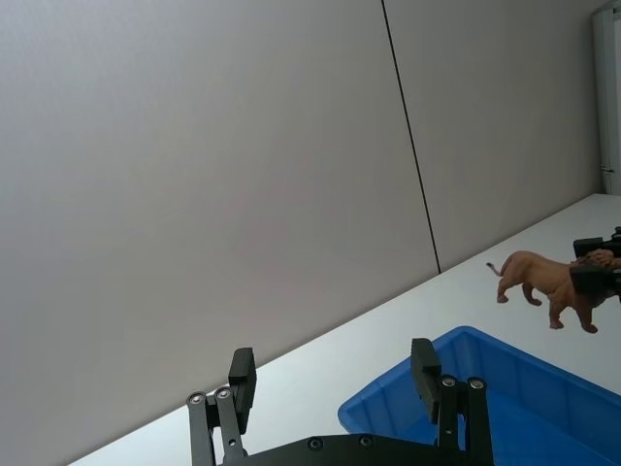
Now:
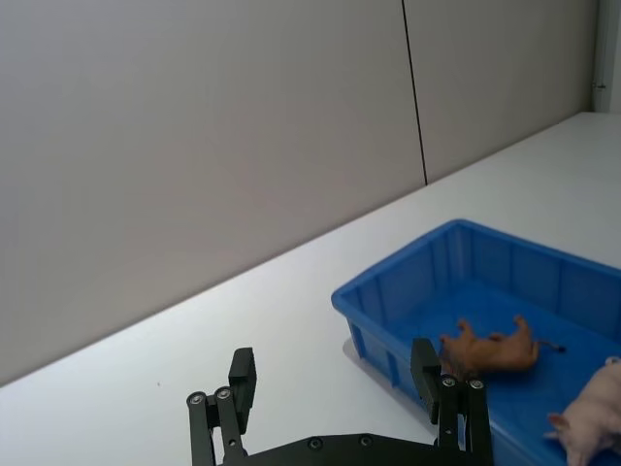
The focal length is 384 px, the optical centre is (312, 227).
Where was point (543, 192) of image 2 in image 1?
hidden
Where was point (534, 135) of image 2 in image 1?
[546, 218]
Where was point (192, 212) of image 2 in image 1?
[212, 311]
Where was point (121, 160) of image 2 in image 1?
[148, 268]
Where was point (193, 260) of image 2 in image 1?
[212, 357]
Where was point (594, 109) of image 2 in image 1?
[606, 191]
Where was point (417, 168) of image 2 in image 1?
[429, 257]
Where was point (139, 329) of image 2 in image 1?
[157, 429]
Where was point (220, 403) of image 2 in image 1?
on the gripper
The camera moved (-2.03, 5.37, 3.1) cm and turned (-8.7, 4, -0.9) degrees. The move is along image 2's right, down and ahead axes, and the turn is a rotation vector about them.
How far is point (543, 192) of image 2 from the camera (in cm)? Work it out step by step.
Same point in image 1: hidden, so can't triangulate
Estimated depth ≈ 55.0 cm
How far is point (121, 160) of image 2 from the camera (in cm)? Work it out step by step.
Same point in image 1: (148, 268)
Lens distortion: small
Without the rotation = (148, 268) rotated by (8.7, -4, 0.9) degrees = (116, 207)
Disparity in y = 207 - 160 = 47 px
Pixels from centre = 207 - 227 = -20 px
Depth = (focal length × move down - pixels from centre × move ahead) / disparity = (384 × 5.37 - (-20) × 3.1) / 47 = (2062.08 - (-62)) / 47 = 2124.08 / 47 = 45.2 cm
